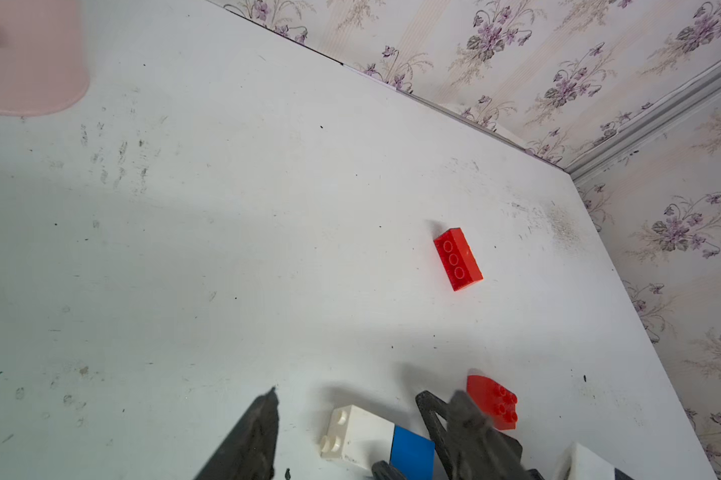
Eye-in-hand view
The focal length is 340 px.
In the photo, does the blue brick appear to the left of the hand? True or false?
False.
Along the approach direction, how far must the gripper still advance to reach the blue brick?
About 9.1 centimeters.
